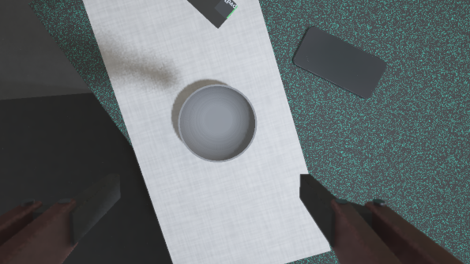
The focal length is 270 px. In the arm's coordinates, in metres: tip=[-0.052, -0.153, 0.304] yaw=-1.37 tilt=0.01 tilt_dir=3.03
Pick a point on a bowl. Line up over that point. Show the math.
Bowl: at (217, 123)
Going straight down, the gripper lands at: (222, 114)
Gap right in the image ≈ -0.008 m
Gap up in the image ≈ -0.017 m
Image right, in the arm's axes = (cos(yaw), sin(yaw)) = (cos(-1.37), sin(-1.37)) = (0.199, -0.980)
Image up, in the arm's axes = (-sin(yaw), cos(yaw)) = (0.980, 0.199)
Move = gap right × image right + gap up × image up = -0.008 × (0.199, -0.980) + (-0.017) × (0.980, 0.199) = (-0.018, 0.004) m
New position = tip + move = (-0.052, -0.153) + (-0.018, 0.004) = (-0.070, -0.149) m
Length of the move = √((-0.018)² + 0.004²) = 0.018 m
Lined up to begin with (within 0.02 m)? 0.018 < 0.02, so yes
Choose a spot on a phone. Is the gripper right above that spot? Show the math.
Phone: at (339, 62)
Going straight down, the gripper lands at: (222, 114)
Gap right in the image ≈ 0.207 m
Gap up in the image ≈ 0.093 m
Image right, in the arm's axes = (cos(yaw), sin(yaw)) = (cos(-1.37), sin(-1.37)) = (0.199, -0.980)
Image up, in the arm's axes = (-sin(yaw), cos(yaw)) = (0.980, 0.199)
Move = gap right × image right + gap up × image up = 0.207 × (0.199, -0.980) + 0.093 × (0.980, 0.199) = (0.132, -0.184) m
New position = tip + move = (-0.052, -0.153) + (0.132, -0.184) = (0.080, -0.337) m
Length of the move = √(0.132² + (-0.184)²) = 0.226 m
Lined up (within 0.02 m)? 0.226 ≥ 0.02, so no
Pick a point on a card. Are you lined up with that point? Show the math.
Card: at (210, 0)
Going straight down, the gripper lands at: (222, 114)
Gap right in the image ≈ -0.020 m
Gap up in the image ≈ 0.201 m
Image right, in the arm's axes = (cos(yaw), sin(yaw)) = (cos(-1.37), sin(-1.37)) = (0.199, -0.980)
Image up, in the arm's axes = (-sin(yaw), cos(yaw)) = (0.980, 0.199)
Move = gap right × image right + gap up × image up = -0.020 × (0.199, -0.980) + 0.201 × (0.980, 0.199) = (0.193, 0.060) m
New position = tip + move = (-0.052, -0.153) + (0.193, 0.060) = (0.141, -0.093) m
Length of the move = √(0.193² + 0.060²) = 0.202 m
Lined up (within 0.02 m)? 0.202 ≥ 0.02, so no
